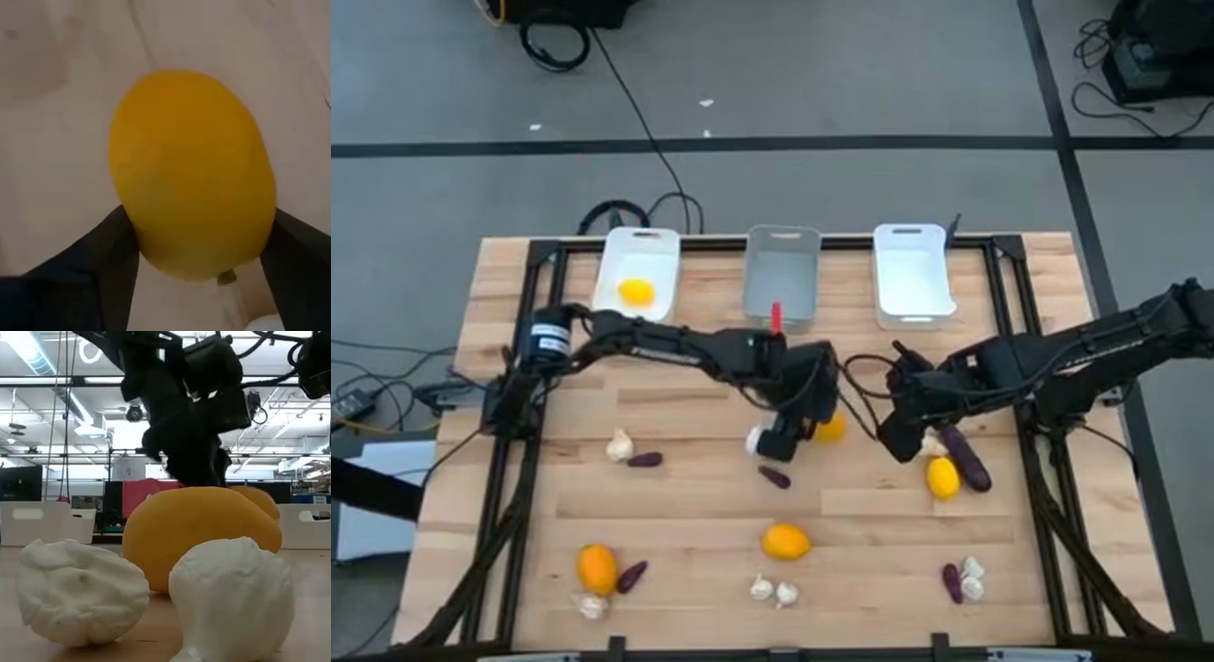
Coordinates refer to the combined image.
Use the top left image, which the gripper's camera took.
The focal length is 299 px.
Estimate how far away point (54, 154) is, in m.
0.167
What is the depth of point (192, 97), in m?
0.088
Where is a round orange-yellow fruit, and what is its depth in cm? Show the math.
Position in the image: (193, 175)
Edge pixels: (122, 201), (265, 152)
Span in the image = sqrt((265 - 122)^2 + (201 - 152)^2) = 151 px
Physical span ≈ 4.6 cm
Distance = focal length * physical span / span in the image = 299 * 4.6 / 151 = 9.1 cm
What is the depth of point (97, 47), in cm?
17.6
